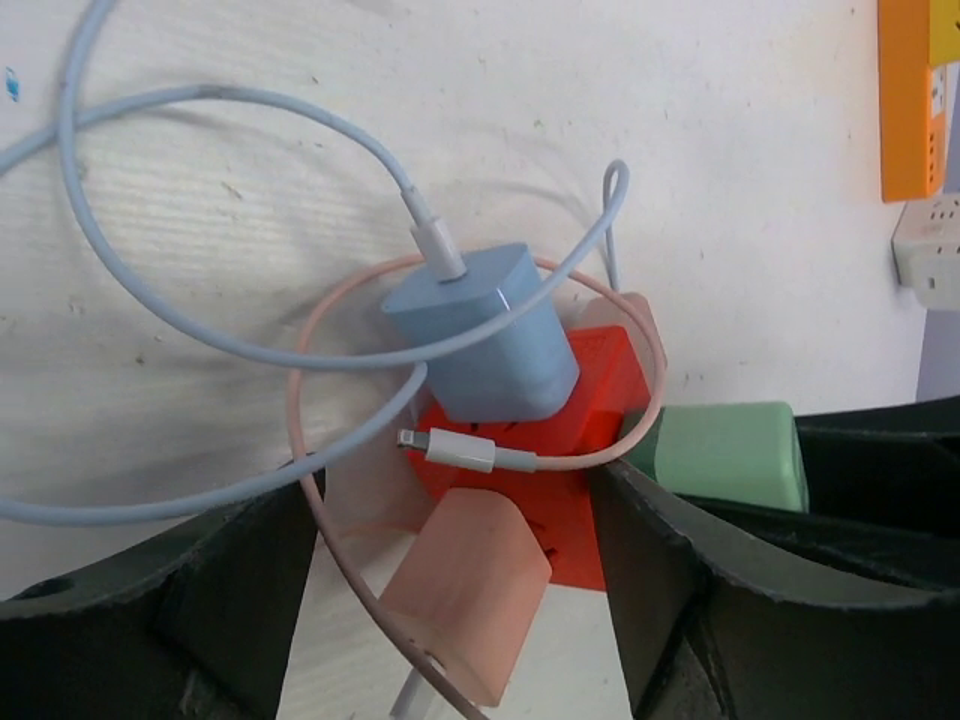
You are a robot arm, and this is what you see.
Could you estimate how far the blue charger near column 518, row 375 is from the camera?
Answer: ~15.2 cm
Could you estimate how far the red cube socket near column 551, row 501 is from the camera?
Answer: ~15.7 cm
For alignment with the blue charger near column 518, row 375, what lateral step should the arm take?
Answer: right: 1.6 cm
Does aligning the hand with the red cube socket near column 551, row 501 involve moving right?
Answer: yes
